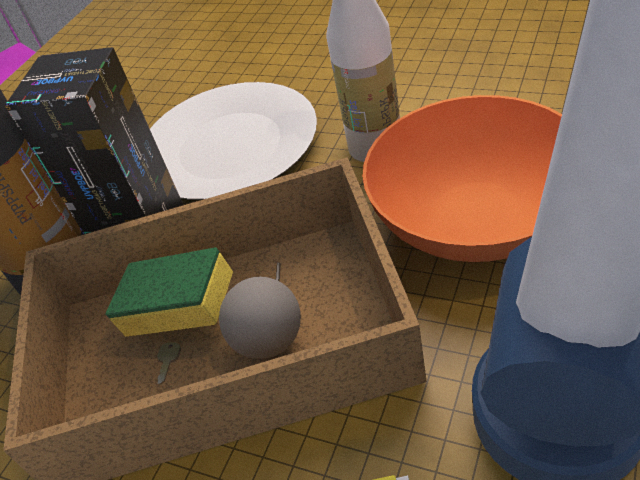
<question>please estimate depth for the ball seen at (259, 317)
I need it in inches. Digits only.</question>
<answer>20.9</answer>
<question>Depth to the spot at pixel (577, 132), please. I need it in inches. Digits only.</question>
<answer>11.6</answer>
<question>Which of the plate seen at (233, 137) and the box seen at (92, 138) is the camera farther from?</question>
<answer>plate</answer>
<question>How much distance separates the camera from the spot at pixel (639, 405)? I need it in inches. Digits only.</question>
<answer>14.7</answer>
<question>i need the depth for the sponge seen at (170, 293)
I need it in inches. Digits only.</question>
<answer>21.9</answer>
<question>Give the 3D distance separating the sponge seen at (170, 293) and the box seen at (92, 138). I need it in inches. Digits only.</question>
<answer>5.7</answer>
